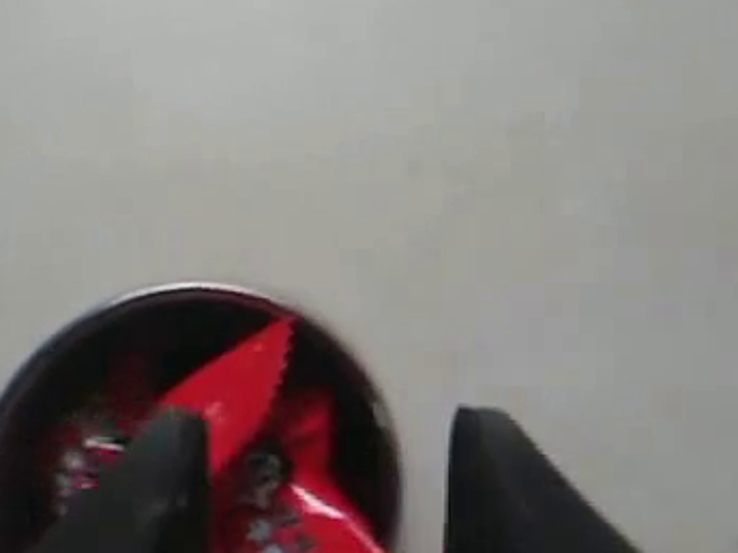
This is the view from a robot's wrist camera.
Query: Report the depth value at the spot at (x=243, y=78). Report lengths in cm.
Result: around 25.0 cm
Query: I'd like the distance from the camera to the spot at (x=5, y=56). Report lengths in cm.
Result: around 24.6 cm
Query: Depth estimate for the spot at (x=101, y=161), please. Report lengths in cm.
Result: around 24.6 cm
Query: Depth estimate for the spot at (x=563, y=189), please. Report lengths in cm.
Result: around 25.2 cm
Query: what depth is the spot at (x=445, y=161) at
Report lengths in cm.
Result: around 25.1 cm
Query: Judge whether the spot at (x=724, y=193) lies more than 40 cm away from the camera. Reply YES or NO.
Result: NO
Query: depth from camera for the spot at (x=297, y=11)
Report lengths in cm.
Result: around 25.2 cm
